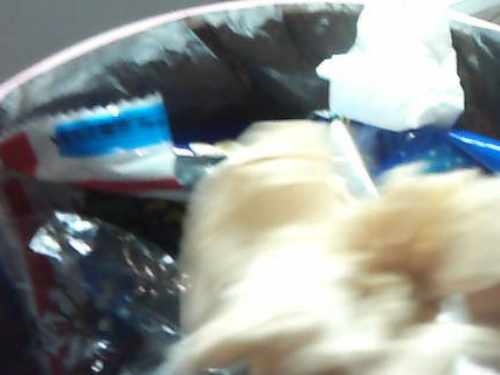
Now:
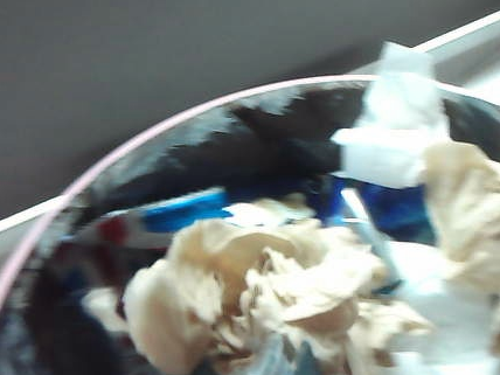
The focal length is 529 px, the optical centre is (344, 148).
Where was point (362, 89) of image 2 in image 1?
[354, 14]
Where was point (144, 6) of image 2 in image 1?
out of view
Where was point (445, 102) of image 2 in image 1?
[454, 33]
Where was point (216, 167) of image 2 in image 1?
[167, 95]
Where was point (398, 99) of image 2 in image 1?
[399, 26]
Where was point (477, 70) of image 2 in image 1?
hidden
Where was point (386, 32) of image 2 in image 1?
out of view
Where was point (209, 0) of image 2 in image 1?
out of view
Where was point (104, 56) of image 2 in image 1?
out of view
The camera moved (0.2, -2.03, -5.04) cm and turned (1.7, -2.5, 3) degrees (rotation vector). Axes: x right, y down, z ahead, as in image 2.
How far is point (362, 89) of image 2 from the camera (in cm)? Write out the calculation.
In image 1: (354, 14)
Lens distortion: small
With the camera's turn undone = (354, 14) rotated by (-1.7, 2.5, -3) degrees = (370, 29)
Parallax in y = 29 - 89 = -60 px
Pixels from centre = 29 - 148 = -119 px
Depth = (focal length * move down - pixels from centre * move ahead) / parallax = (529 * (-2.03) - (-119) * (-5.04)) / (-60) = (-1073.87 - 599.76) / (-60) = -1673.63 / (-60) = 27.9 cm
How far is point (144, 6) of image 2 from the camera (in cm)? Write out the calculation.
In image 1: out of view, so can't triangulate
Estimated depth ≈ 49.9 cm
